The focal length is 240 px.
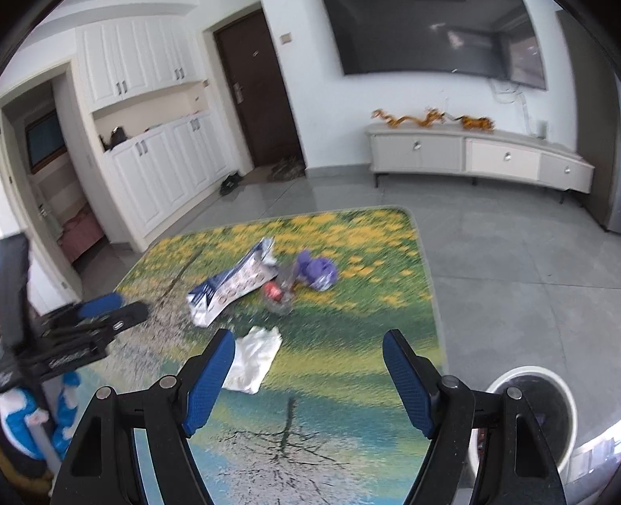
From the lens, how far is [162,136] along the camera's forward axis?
1.792 meters

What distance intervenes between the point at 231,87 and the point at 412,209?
249.4 cm

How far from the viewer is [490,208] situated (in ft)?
3.780

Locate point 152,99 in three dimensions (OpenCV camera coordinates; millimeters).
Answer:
(-1610, -1624, 1756)

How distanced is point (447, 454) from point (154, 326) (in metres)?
0.370

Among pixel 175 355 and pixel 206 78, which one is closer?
pixel 175 355

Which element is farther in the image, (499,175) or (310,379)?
(499,175)

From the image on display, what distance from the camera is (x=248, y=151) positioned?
2.763 m

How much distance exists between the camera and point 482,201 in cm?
123.4

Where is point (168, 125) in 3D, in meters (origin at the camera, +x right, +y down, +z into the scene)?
(-1.344, -1.247, 1.826)

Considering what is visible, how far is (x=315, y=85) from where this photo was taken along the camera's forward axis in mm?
1551

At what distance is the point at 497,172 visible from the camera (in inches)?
46.87

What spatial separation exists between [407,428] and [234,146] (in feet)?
9.733

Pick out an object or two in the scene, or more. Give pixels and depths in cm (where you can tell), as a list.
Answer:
- white tissue (253, 358): 20.9 cm
- dark liner (554, 411)
- flower-print cover (372, 295): 25.7 cm
- crumpled purple wrapper (319, 271): 25.8 cm

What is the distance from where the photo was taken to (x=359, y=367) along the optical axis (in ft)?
0.629

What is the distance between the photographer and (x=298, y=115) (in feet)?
5.781

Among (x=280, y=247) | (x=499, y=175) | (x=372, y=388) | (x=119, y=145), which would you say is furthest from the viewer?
(x=119, y=145)

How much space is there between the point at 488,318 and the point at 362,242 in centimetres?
64.7
